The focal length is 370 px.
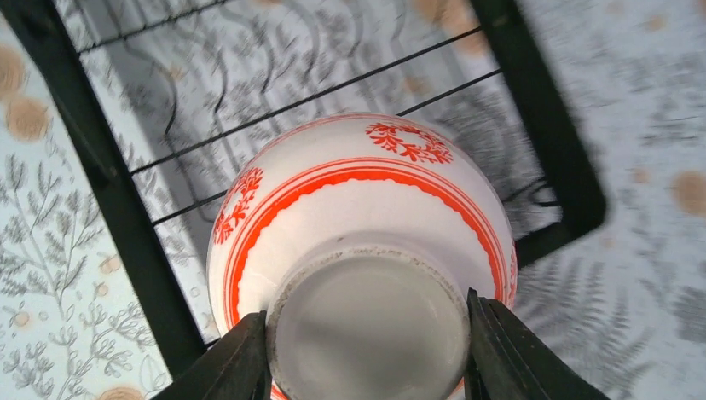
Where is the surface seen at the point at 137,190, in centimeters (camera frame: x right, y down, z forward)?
(-14.3, -0.6, 24.2)

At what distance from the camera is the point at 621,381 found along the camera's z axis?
303 millimetres

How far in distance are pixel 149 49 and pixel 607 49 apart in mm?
382

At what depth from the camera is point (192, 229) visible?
270mm

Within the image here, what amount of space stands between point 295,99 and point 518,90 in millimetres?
168

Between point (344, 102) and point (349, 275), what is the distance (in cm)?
22.7

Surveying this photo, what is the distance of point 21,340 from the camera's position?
252 millimetres

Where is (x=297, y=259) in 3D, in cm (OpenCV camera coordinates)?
(-1.4, 1.5, 9.2)

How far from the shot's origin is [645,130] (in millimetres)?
321

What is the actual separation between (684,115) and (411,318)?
38.7 centimetres

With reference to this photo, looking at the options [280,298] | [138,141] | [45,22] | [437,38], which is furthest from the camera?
[437,38]

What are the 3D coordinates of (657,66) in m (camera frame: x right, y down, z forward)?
(0.274, -0.120, 0.327)

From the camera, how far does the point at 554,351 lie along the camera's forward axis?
298 mm

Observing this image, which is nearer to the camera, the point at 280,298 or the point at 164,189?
the point at 280,298

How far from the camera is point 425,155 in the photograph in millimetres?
106

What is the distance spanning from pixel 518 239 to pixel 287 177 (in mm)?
253

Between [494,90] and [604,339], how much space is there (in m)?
0.228

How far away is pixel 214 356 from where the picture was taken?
0.066 m

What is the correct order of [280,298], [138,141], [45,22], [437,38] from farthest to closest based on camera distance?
1. [437,38]
2. [138,141]
3. [45,22]
4. [280,298]

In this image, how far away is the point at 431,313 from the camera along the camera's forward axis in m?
0.084

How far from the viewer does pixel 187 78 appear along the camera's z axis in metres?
0.277

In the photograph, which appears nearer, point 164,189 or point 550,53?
point 164,189

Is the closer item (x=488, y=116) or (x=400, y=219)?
(x=400, y=219)
